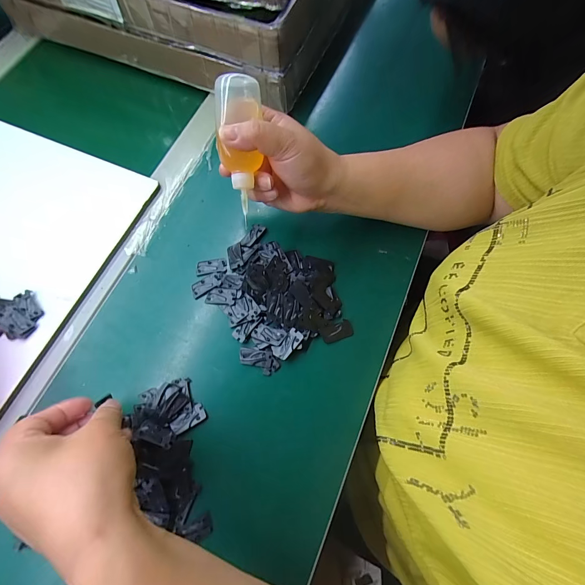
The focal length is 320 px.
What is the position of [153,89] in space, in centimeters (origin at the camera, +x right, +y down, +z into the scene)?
(-21.3, -31.0, 48.2)

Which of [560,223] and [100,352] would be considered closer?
[560,223]

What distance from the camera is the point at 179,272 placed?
35.7 centimetres

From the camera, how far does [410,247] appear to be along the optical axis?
36.6 cm

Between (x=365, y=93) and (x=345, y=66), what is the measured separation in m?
0.046

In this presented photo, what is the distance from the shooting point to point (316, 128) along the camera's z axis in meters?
0.453

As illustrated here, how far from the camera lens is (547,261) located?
0.205 meters

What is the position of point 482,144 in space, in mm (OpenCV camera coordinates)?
(197, -153, 327)

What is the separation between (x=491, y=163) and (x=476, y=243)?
0.405 feet

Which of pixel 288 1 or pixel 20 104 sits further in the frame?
pixel 20 104

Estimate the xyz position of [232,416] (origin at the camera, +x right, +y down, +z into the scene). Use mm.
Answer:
(-60, 122, 311)

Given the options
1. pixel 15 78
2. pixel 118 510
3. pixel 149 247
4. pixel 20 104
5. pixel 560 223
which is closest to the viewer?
pixel 118 510

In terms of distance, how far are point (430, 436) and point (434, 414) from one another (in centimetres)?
1.5

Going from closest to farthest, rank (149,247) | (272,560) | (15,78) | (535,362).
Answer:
(535,362)
(272,560)
(149,247)
(15,78)

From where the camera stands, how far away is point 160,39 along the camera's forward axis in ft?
1.311

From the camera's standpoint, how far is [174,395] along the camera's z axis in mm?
309

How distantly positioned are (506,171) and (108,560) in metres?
0.426

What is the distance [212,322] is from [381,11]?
0.535 meters

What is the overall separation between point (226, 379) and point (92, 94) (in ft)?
1.809

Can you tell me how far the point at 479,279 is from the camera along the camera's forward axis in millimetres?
237

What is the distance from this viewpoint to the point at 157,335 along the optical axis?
13.19 inches

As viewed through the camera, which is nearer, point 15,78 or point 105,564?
point 105,564

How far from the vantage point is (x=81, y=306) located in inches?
13.47
